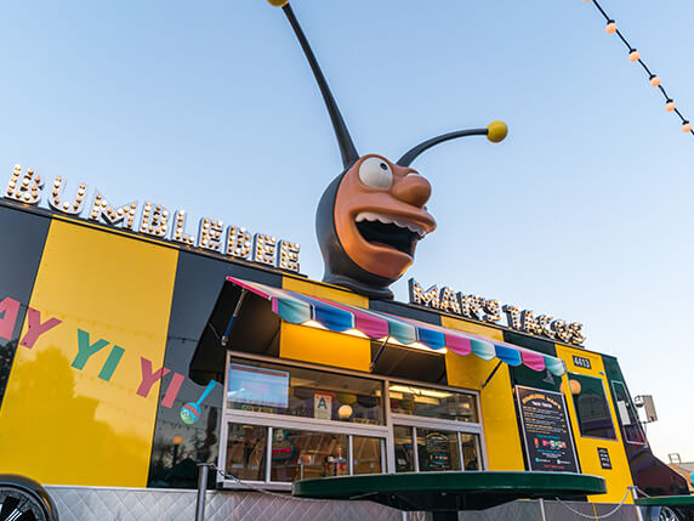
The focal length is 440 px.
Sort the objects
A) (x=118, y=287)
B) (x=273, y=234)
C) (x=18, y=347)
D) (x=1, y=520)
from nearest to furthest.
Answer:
1. (x=1, y=520)
2. (x=18, y=347)
3. (x=118, y=287)
4. (x=273, y=234)

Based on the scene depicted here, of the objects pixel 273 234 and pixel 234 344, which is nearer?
pixel 234 344

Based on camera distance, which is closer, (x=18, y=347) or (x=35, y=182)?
(x=18, y=347)

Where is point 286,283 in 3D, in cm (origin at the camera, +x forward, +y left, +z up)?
(565, 80, -31)

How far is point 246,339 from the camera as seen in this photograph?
4966 mm

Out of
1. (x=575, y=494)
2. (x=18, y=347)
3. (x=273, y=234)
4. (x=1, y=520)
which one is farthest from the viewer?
(x=273, y=234)

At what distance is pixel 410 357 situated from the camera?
6.22 meters

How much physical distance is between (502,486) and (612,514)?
24.8 feet

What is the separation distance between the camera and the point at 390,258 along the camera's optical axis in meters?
6.22

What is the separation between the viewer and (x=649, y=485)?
7.68 m

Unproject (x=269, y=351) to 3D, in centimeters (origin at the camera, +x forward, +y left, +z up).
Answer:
(516, 94, -111)

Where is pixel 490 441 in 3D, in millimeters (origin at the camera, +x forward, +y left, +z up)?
(6423, -2080, -2655)

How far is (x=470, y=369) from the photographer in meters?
6.73

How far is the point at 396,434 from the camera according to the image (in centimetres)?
574

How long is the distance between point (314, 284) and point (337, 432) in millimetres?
1937

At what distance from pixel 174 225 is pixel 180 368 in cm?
179

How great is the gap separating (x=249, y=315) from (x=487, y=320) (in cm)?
485

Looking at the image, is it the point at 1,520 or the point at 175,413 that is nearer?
the point at 1,520

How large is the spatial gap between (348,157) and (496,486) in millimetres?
6038

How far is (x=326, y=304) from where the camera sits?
14.7 feet

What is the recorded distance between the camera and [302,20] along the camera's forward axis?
662 centimetres

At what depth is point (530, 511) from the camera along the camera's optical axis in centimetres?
613

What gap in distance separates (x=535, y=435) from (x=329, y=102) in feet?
19.9
